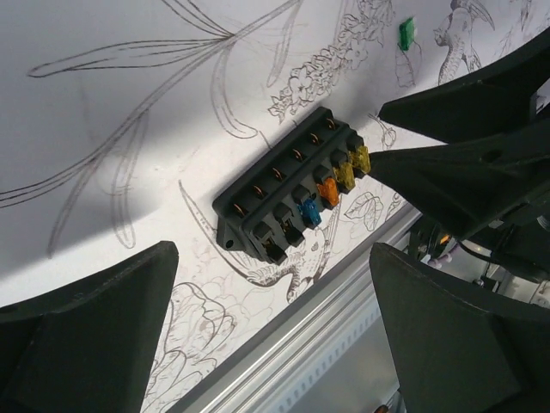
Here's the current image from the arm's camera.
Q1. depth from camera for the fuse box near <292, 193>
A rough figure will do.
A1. Around 19 cm.

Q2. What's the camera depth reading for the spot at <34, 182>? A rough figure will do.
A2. Around 13 cm.

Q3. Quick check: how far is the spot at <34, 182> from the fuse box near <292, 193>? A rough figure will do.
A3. Around 12 cm.

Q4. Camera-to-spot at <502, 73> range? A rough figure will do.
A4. Around 20 cm.

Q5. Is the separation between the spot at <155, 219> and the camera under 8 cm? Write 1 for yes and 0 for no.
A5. 0

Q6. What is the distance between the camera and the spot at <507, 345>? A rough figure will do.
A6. Around 6 cm.

